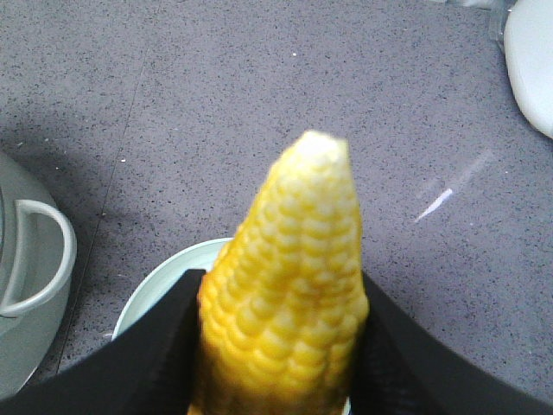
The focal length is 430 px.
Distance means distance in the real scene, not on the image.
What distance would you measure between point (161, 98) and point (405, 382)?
440 mm

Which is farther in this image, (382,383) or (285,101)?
(285,101)

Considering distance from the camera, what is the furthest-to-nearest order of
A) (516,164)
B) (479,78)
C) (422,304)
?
(479,78) > (516,164) > (422,304)

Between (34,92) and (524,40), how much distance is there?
0.520m

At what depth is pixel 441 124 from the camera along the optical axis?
47.9 cm

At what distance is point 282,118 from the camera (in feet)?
1.531

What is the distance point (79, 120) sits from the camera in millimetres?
444

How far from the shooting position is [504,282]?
419mm

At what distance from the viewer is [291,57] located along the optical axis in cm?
49.8

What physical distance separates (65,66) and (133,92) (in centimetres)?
8.0

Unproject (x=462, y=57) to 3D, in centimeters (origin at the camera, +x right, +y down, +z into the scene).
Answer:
(22.6, -16.5, 51.8)

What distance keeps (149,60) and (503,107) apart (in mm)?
405

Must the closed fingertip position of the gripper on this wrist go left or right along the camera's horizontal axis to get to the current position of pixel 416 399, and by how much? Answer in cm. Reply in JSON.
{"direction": "right", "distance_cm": 2.1}

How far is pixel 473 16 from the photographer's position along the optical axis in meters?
0.543

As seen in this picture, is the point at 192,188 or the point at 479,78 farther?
the point at 479,78

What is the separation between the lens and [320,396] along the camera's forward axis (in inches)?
3.68

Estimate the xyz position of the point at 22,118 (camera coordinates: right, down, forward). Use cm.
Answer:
(-25.6, -7.7, 43.9)

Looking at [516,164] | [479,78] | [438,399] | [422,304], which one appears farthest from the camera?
[479,78]

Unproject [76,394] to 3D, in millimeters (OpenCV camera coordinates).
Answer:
(-28, 29, 62)

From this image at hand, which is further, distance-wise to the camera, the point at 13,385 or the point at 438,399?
the point at 13,385

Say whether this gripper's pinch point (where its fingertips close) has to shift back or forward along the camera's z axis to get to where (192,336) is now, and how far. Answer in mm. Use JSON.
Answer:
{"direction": "back", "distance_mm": 25}

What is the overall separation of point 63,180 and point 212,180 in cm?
14.2

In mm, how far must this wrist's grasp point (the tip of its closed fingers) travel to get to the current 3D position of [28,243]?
221

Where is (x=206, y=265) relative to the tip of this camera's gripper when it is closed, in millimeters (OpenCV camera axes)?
(-61, 33, 260)

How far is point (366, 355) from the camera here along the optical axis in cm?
9.2

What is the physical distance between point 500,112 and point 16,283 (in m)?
0.496

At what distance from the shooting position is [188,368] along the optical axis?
95 millimetres
